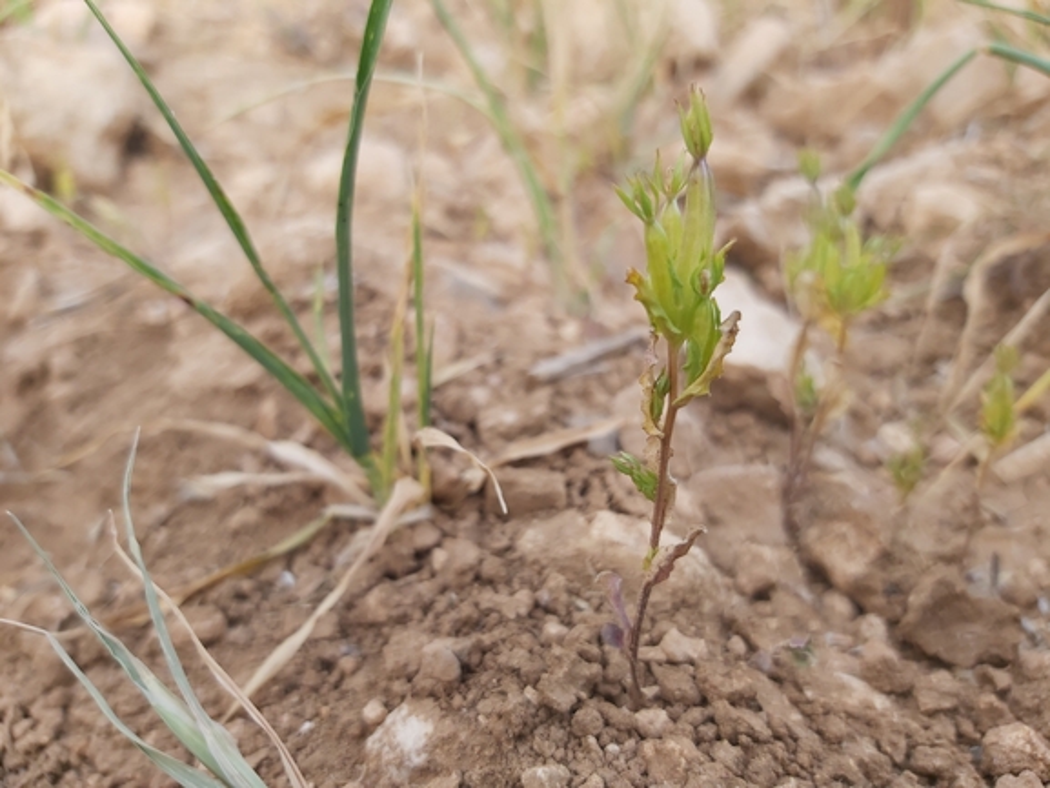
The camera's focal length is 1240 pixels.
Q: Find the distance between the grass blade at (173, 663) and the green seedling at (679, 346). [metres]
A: 0.074 metres
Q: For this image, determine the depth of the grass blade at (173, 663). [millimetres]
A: 154 millimetres
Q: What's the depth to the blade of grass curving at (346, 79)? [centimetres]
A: 20.6 centimetres
